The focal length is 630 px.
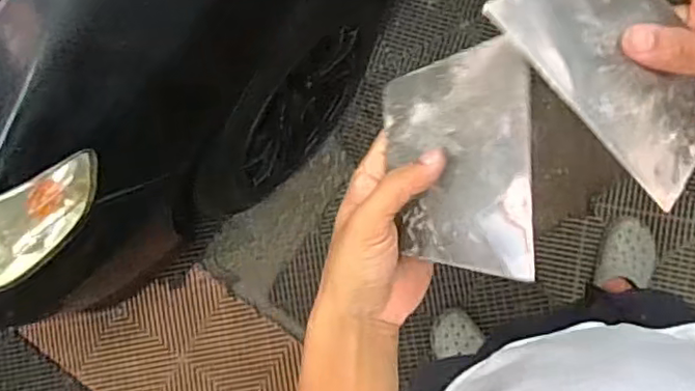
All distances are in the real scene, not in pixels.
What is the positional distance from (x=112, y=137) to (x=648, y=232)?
113.1cm

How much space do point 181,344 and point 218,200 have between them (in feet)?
1.685

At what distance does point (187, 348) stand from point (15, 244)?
2.293ft

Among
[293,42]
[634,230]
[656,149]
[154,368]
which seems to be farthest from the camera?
[154,368]

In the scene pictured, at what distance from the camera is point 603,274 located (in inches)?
54.58

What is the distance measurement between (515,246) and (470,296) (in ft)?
3.726

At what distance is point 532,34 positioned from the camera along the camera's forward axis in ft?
1.098

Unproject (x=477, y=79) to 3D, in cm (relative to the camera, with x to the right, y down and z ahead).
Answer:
(8.1, -7.2, 38.5)

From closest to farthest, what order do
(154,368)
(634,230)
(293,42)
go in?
(293,42) → (634,230) → (154,368)

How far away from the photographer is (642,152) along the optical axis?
1.093 ft

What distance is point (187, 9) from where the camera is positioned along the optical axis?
2.674 feet

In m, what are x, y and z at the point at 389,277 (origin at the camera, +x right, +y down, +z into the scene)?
(0.027, 0.052, 0.400)

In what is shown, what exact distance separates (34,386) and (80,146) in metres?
1.001

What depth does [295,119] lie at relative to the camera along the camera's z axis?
4.296 feet

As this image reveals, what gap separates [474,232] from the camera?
0.377 metres

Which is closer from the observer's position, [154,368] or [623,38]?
[623,38]

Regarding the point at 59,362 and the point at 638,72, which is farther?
the point at 59,362

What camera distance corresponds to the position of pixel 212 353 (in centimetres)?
154.0

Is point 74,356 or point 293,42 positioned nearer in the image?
point 293,42

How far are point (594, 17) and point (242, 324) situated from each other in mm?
1324

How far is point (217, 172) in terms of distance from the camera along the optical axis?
1.110m

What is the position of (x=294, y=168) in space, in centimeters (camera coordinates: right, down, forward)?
(-12.5, -6.3, 146.5)

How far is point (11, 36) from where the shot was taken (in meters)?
0.739
